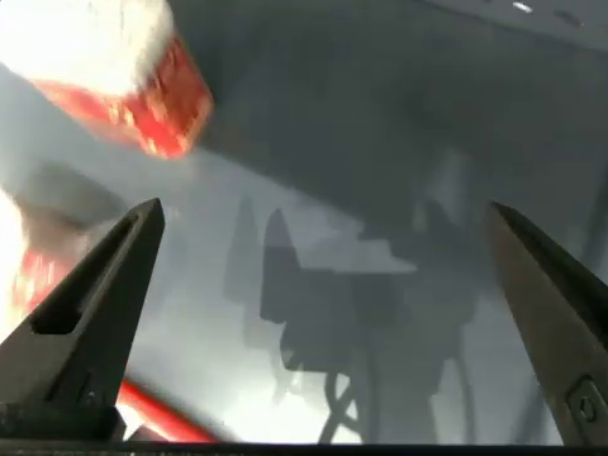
Which is farther out, the point at (101, 71) or the point at (527, 274)? the point at (101, 71)
The tub seen at (108, 63) is how far from the camera? I need it in cm. 19.3 cm
distance from camera to the point at (475, 274)? I need it in cm. 21.7 cm
How far is the point at (487, 191) from where the picture was taken? I need it in cm. 22.9 cm
